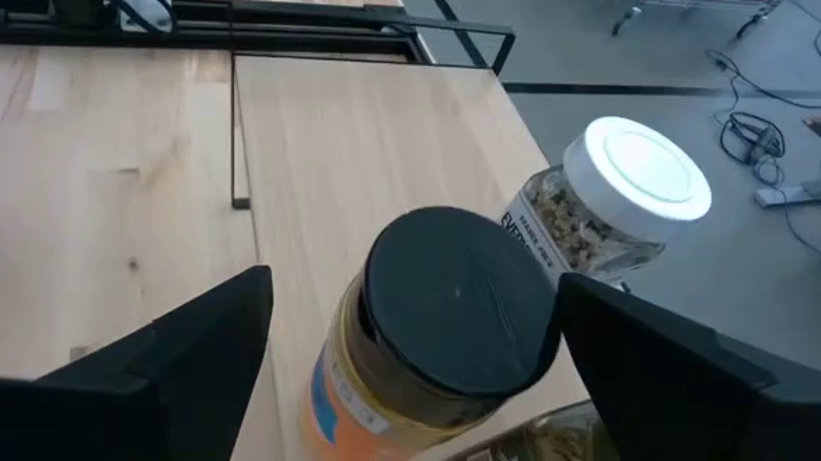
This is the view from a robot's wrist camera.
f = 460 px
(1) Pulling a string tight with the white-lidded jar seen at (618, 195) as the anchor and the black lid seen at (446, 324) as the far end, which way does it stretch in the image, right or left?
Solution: left
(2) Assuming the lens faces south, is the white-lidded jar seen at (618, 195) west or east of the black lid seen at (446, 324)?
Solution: west
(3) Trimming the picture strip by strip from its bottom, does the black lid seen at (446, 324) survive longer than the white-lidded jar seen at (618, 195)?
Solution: no
